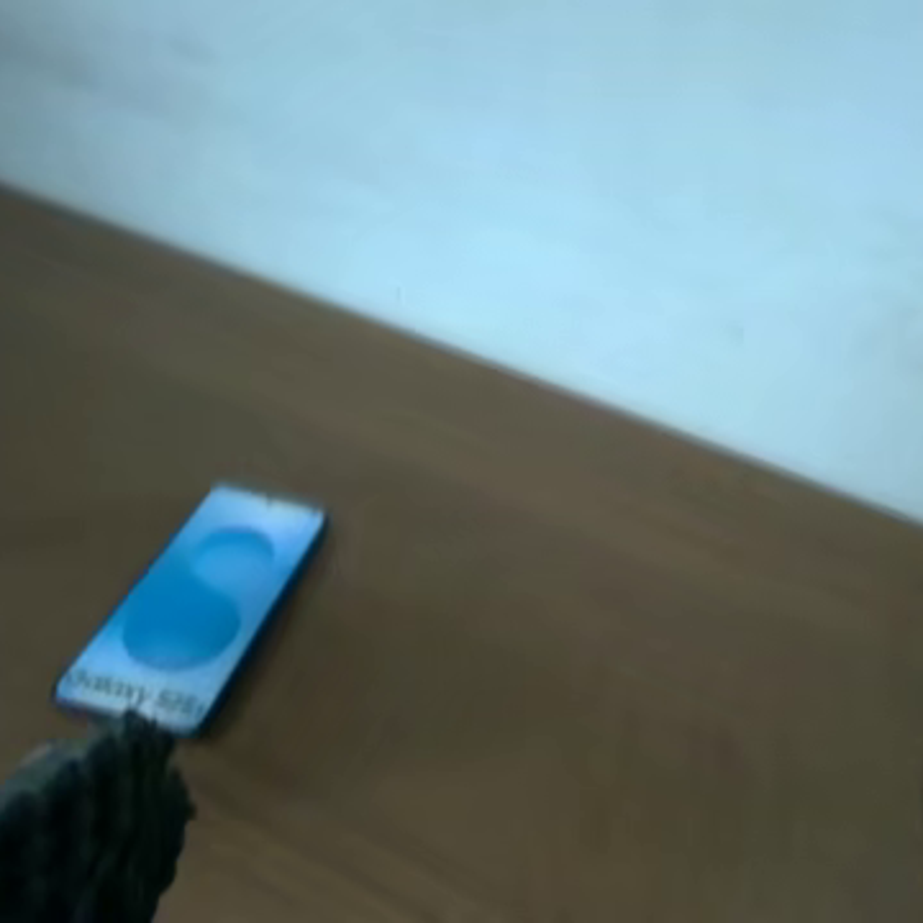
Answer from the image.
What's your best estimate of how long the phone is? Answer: From one end to the other, the phone is roughly 0.152 meters.
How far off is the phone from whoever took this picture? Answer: The phone appears at a camera distance of 0.415 meters.
